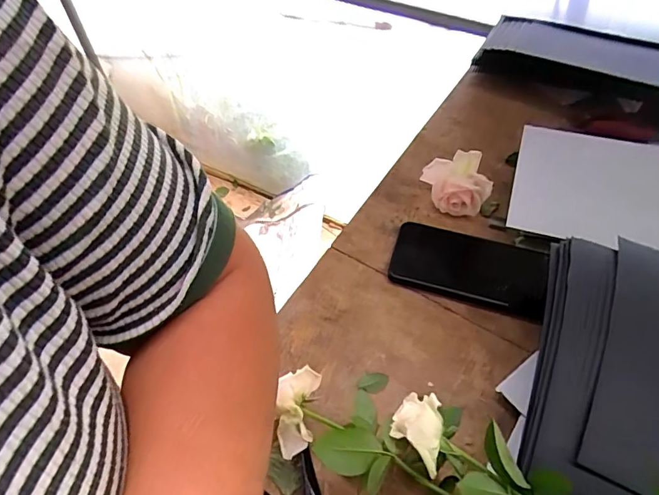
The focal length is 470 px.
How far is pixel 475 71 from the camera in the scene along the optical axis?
0.620 m

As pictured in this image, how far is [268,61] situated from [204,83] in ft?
1.130

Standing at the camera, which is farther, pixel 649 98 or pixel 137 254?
pixel 649 98

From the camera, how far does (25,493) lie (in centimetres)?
15.3

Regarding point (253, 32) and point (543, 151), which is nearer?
point (543, 151)

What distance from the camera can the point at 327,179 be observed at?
4.986 ft

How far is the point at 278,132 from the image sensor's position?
148.3cm

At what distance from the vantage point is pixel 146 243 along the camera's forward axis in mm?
204

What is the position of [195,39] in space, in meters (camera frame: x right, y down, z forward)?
(-0.405, -0.627, 1.402)

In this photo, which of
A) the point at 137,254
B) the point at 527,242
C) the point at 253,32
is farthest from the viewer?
the point at 253,32

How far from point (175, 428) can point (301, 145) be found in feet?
4.359

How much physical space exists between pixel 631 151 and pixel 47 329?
1.899ft

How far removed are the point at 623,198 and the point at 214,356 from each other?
1.901 ft

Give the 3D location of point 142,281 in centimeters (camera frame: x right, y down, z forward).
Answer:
(-8.5, 1.5, 20.9)

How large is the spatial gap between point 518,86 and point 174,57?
124.1 cm

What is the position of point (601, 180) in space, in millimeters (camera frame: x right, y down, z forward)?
(337, -83, 581)

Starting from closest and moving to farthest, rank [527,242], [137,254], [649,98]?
[137,254]
[527,242]
[649,98]

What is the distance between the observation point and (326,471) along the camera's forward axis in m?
0.361

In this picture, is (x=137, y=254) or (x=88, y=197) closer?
(x=88, y=197)

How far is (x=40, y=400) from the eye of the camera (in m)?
0.158

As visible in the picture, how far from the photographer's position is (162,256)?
0.694ft

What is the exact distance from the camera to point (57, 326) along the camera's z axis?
0.566 feet

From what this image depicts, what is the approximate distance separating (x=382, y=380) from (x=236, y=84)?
1243 millimetres
